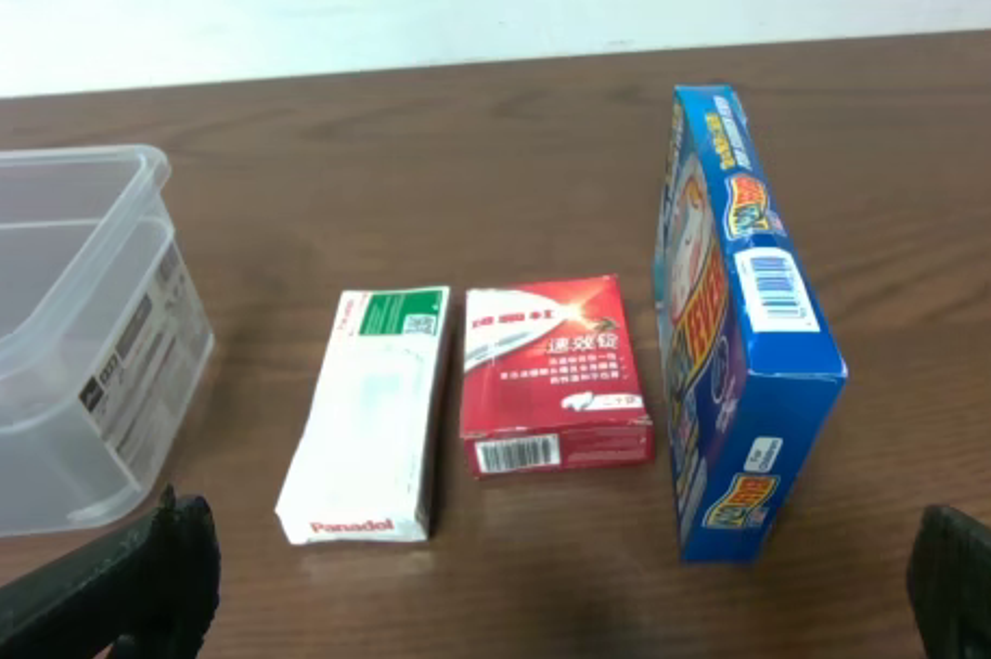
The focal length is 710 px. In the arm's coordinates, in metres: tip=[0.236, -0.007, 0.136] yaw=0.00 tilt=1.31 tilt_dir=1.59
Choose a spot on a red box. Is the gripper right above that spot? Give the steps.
Red box: at (551, 376)
Spot straight below the gripper: below the picture
Offset right in the picture ≈ -0.012 m
Offset up in the picture ≈ 0.141 m
Picture right, in the arm's axes = (cos(yaw), sin(yaw)) = (cos(0.00), sin(0.00)) = (1.000, 0.000)
Picture up, in the arm's axes = (-sin(yaw), cos(yaw)) = (0.000, 1.000)
Move = offset right · picture right + offset up · picture up = -0.012 · (1.000, 0.000) + 0.141 · (0.000, 1.000) = (-0.012, 0.141) m
Goal = tip + move = (0.236, -0.007) + (-0.012, 0.141) = (0.224, 0.134) m
Distance to move = √((-0.012)² + 0.141²) = 0.142 m
Lined up (within 0.02 m)? 0.142 ≥ 0.02, so no
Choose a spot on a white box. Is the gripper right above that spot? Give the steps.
White box: at (376, 438)
Spot straight below the gripper: below the picture
Offset right in the picture ≈ -0.079 m
Offset up in the picture ≈ 0.121 m
Picture right, in the arm's axes = (cos(yaw), sin(yaw)) = (cos(0.00), sin(0.00)) = (1.000, 0.000)
Picture up, in the arm's axes = (-sin(yaw), cos(yaw)) = (0.000, 1.000)
Move = offset right · picture right + offset up · picture up = -0.079 · (1.000, 0.000) + 0.121 · (0.000, 1.000) = (-0.079, 0.121) m
Goal = tip + move = (0.236, -0.007) + (-0.079, 0.121) = (0.157, 0.114) m
Distance to move = √((-0.079)² + 0.121²) = 0.145 m
Lined up (within 0.02 m)? 0.145 ≥ 0.02, so no
